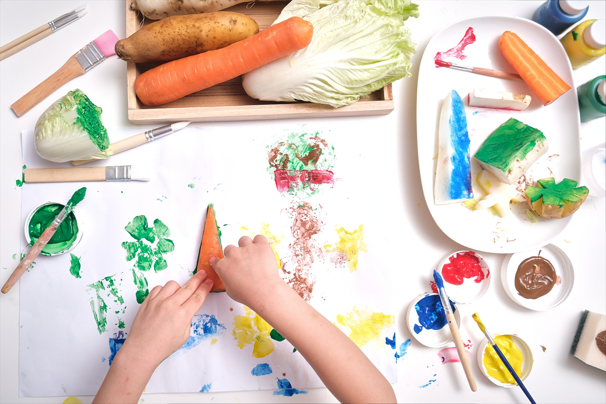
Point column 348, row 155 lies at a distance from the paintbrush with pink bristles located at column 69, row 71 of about 33 cm.
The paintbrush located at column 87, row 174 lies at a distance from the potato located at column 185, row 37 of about 19 cm.
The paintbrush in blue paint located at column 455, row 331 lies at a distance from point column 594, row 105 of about 30 cm.
